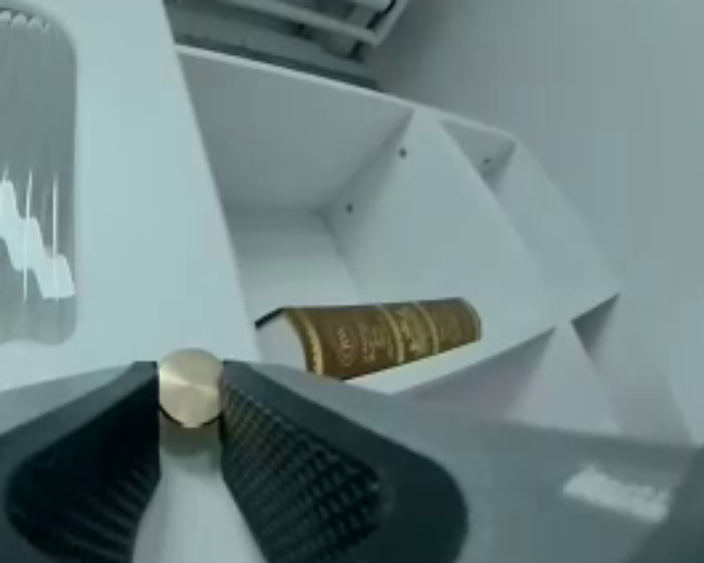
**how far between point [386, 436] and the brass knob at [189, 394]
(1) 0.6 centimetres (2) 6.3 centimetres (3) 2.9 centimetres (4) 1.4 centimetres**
2

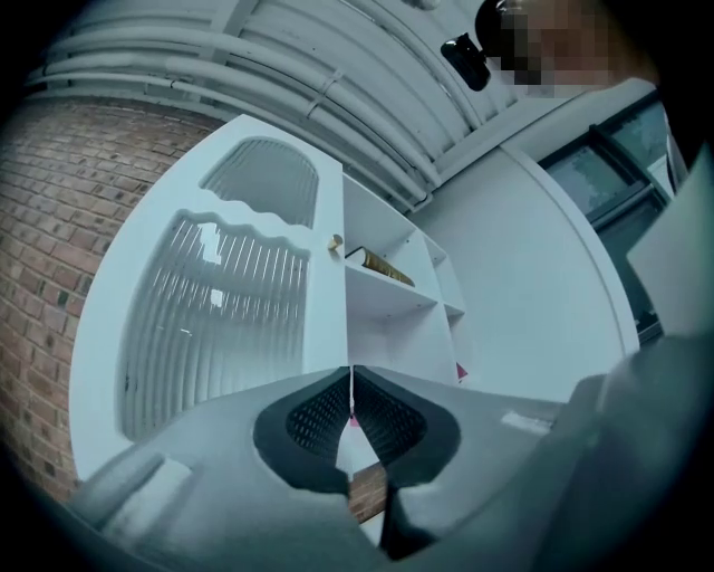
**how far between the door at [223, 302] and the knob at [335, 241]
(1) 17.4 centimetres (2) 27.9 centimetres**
1

